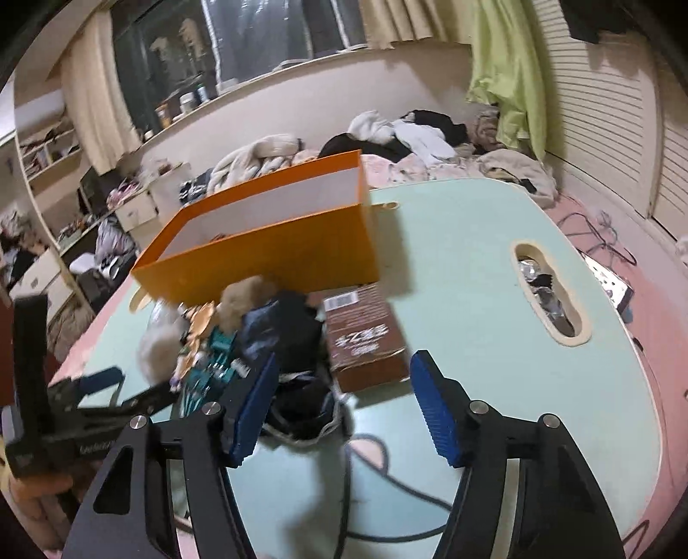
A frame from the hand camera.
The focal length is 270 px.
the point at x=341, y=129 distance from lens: 1.167m.
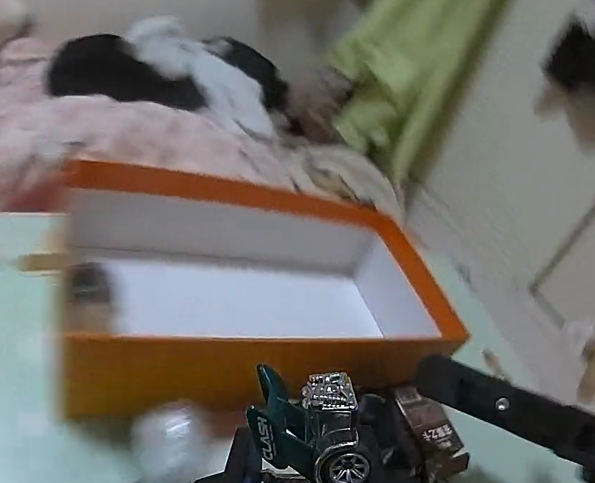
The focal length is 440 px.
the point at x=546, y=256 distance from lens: 0.872m.
